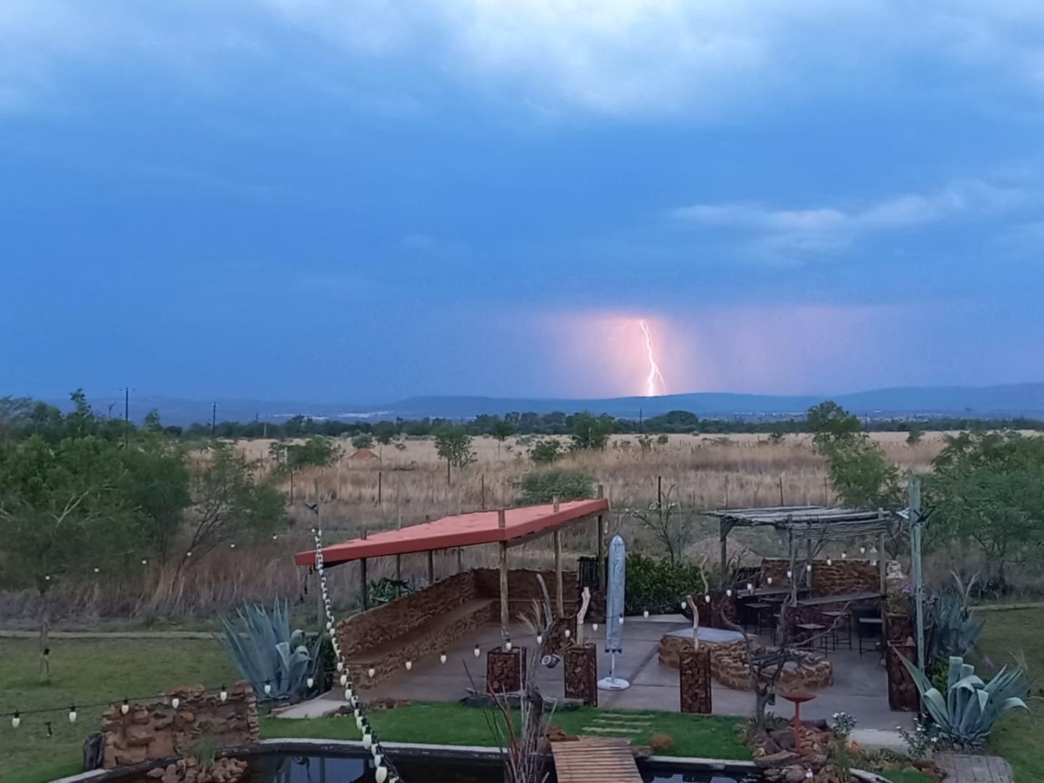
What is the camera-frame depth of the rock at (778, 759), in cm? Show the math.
Edge pixels: (755, 765), (798, 754)
True size parallel to the image plane ≈ 39.3 cm
Size in pixels = sqrt((798 - 755)^2 + (765 - 754)^2) = 44 px
Focal length ≈ 1010 px
Depth = focal length * true size / size in pixels = 1010 * 39.3 / 44 = 902.1 cm
